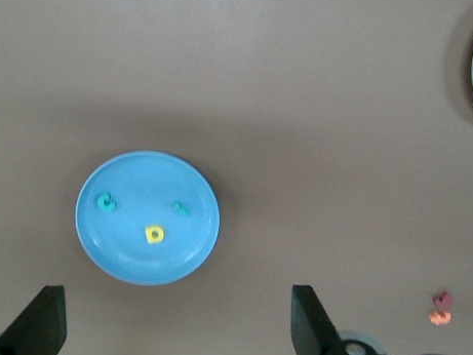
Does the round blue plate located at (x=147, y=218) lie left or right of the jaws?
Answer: Left.
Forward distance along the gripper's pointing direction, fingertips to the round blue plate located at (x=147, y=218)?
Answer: Roughly 39.9 cm.
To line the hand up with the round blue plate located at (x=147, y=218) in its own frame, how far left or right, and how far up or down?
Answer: 7.2 cm left, 7.7 cm down.
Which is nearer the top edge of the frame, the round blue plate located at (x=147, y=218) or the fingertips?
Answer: The round blue plate located at (x=147, y=218).
